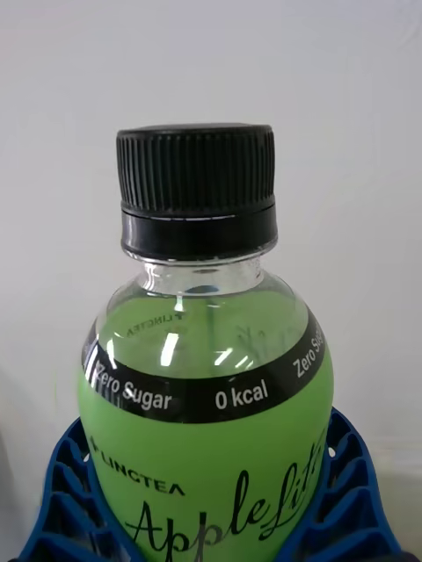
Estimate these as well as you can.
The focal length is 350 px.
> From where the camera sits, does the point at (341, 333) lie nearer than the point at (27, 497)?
Yes
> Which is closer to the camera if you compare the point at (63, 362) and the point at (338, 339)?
point at (338, 339)
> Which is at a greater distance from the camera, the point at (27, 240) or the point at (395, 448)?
point at (27, 240)
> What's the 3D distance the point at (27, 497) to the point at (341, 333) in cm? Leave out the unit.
74
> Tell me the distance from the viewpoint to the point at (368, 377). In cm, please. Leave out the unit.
22
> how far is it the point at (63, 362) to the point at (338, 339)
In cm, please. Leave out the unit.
34
